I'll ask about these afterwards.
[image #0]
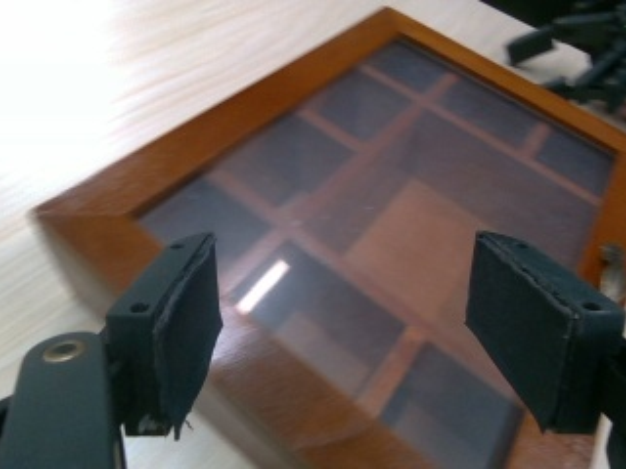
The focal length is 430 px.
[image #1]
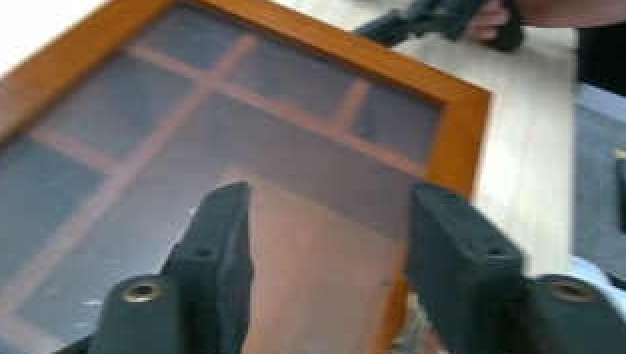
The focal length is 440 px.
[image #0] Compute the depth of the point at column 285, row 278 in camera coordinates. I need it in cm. 16.0 centimetres
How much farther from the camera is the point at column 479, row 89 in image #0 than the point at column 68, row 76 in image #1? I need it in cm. 8.3 centimetres
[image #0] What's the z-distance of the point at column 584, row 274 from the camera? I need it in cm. 19.0 centimetres
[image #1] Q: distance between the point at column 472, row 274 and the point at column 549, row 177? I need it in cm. 25.9 centimetres
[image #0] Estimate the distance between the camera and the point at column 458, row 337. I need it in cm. 16.1 centimetres
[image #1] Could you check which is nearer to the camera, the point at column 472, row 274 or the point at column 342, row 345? The point at column 472, row 274
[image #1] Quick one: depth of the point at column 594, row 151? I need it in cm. 151.7 centimetres
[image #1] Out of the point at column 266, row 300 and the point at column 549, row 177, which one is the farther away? The point at column 549, row 177
